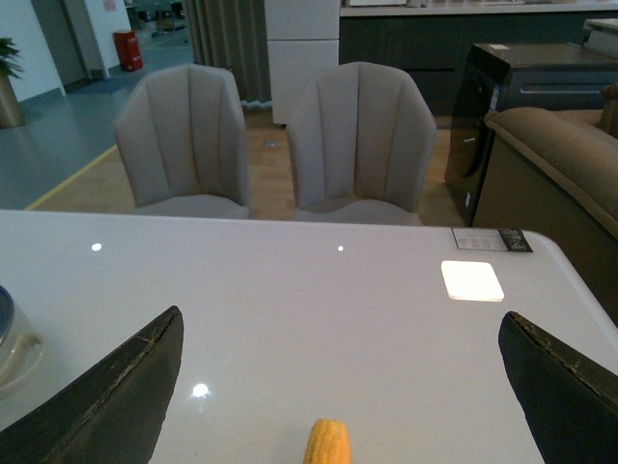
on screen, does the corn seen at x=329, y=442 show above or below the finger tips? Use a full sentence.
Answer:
The corn seen at x=329, y=442 appears below the finger tips in the frame.
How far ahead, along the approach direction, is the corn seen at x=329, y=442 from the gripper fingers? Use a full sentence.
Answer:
The gripper's remaining advance to be level with the corn seen at x=329, y=442 is 13.7 cm.
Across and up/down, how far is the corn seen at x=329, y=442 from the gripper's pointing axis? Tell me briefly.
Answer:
It's 1.1 cm to the right and 27.5 cm down.
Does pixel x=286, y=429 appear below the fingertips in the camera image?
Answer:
Yes.
